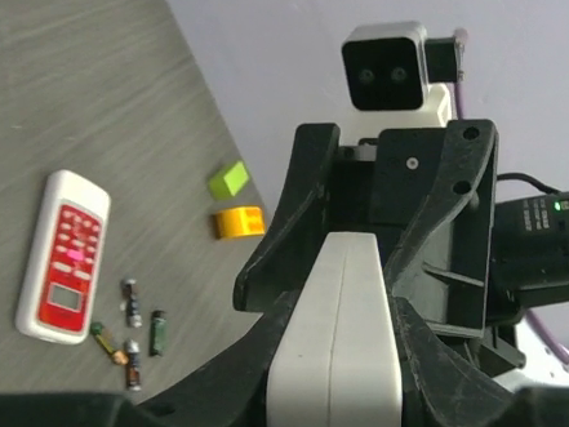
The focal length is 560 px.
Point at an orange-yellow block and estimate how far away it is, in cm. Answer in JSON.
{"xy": [238, 222], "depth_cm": 63.5}
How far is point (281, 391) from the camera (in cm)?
7.6
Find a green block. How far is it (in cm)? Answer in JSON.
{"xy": [229, 179], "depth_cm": 64.9}
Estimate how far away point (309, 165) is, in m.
0.277
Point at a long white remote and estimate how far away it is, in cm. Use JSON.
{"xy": [334, 360], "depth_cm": 8.1}
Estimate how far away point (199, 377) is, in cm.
8.6
